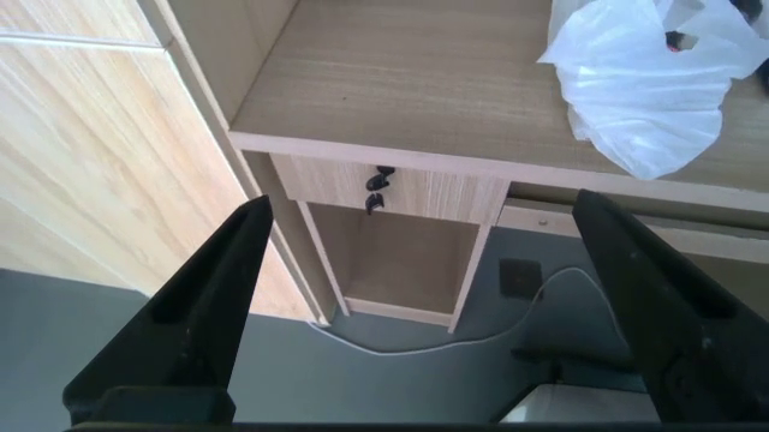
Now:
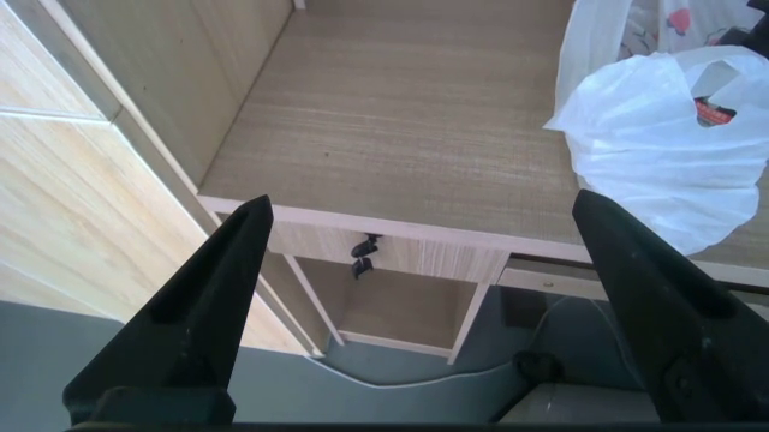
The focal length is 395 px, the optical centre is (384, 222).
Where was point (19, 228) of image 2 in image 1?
[58, 175]
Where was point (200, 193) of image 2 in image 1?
[231, 130]
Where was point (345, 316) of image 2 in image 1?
[351, 285]
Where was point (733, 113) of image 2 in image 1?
[696, 39]
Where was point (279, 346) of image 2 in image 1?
[288, 311]
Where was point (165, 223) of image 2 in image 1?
[196, 163]
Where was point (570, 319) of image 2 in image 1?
[565, 292]
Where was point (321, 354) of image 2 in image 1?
[327, 323]
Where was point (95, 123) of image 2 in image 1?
[150, 50]
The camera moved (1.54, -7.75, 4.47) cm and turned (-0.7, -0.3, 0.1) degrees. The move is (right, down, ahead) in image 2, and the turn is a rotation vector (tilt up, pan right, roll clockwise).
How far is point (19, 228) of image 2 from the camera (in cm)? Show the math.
Same point in image 1: (58, 175)
Lens distortion: small
Without the rotation = (58, 175) rotated by (0.7, 0.3, -0.1) degrees = (61, 171)
Parallax in y = 171 - 228 = -57 px
Pixels from centre = 171 - 222 = -51 px
Depth = (focal length * move down - pixels from centre * move ahead) / parallax = (395 * (-7.75) - (-51) * 4.47) / (-57) = (-3061.25 - (-227.97)) / (-57) = -2833.28 / (-57) = 49.7 cm
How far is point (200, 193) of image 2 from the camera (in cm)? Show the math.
Same point in image 1: (231, 130)
Lens distortion: small
Without the rotation = (231, 130) rotated by (0.7, 0.3, -0.1) degrees = (233, 125)
Parallax in y = 125 - 193 = -68 px
Pixels from centre = 125 - 222 = -97 px
Depth = (focal length * move down - pixels from centre * move ahead) / parallax = (395 * (-7.75) - (-97) * 4.47) / (-68) = (-3061.25 - (-433.59)) / (-68) = -2627.66 / (-68) = 38.6 cm
